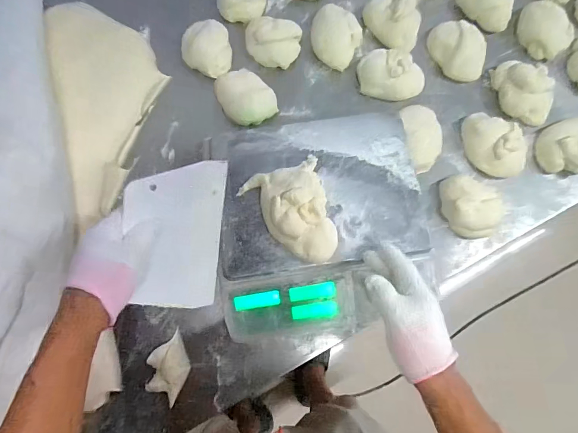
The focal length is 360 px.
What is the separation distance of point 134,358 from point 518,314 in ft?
3.78

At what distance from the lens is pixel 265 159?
1.838 feet

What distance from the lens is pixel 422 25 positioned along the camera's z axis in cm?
79.2

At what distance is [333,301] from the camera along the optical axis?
550mm

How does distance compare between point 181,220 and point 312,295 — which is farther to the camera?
point 312,295

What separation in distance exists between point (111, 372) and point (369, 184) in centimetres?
50.6

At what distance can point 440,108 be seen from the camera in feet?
2.35

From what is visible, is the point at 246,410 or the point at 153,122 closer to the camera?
the point at 246,410

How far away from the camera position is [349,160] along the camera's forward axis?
0.56 metres

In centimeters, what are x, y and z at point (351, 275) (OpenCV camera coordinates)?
(9.2, 8.8, 54.0)

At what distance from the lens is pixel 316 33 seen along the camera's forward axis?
28.46 inches

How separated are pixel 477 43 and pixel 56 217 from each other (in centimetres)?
81.2

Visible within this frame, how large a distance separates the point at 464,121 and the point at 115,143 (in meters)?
0.65

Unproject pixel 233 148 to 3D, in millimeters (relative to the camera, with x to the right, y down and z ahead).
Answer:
(-87, -106, 557)

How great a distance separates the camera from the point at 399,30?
0.73 meters

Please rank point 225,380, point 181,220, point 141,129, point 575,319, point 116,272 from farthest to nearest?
point 575,319 → point 141,129 → point 225,380 → point 181,220 → point 116,272

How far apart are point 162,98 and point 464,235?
2.011ft

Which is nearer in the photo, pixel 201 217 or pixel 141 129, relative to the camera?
pixel 201 217

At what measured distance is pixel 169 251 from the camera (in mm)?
419

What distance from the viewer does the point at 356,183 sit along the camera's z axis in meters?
0.56

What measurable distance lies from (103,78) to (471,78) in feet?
2.29

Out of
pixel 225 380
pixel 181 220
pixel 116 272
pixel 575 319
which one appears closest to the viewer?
pixel 116 272

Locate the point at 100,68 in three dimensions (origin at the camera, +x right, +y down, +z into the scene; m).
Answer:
(-0.349, -0.275, 0.651)
